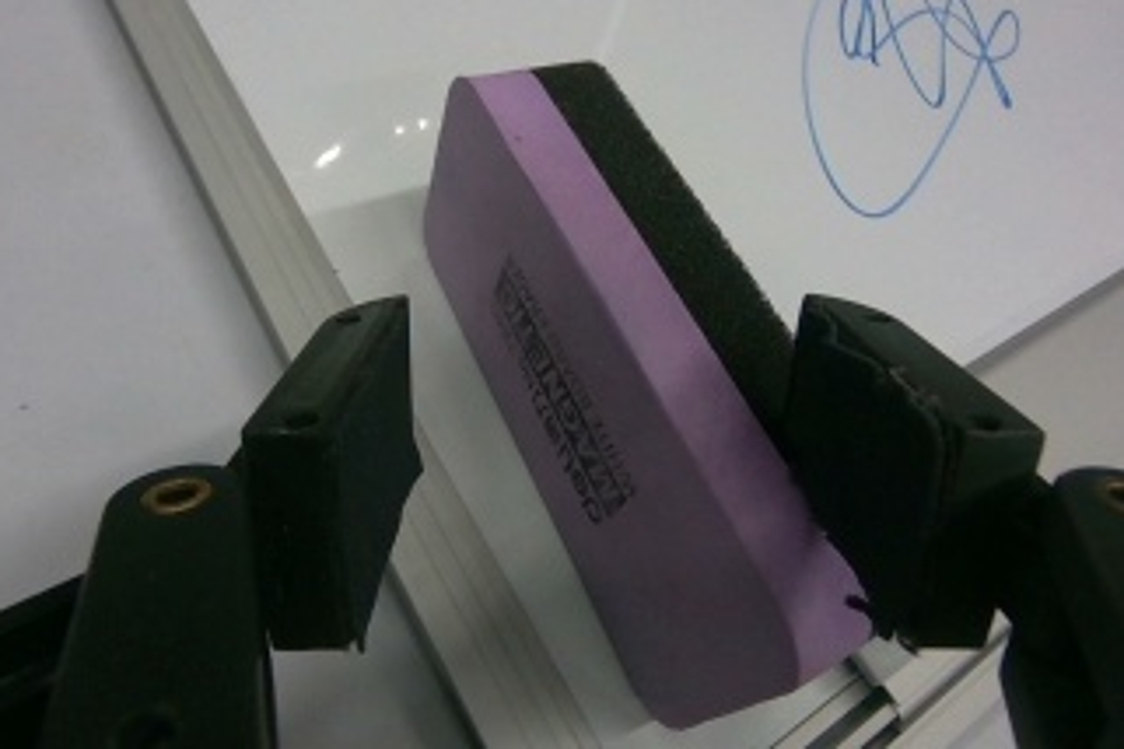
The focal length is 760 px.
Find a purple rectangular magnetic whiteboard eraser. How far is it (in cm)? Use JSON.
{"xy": [719, 582], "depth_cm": 9.2}
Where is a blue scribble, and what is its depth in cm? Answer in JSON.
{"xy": [915, 33], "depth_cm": 26.3}
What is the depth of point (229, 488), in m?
0.07
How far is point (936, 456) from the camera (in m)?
0.07
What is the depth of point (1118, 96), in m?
0.27
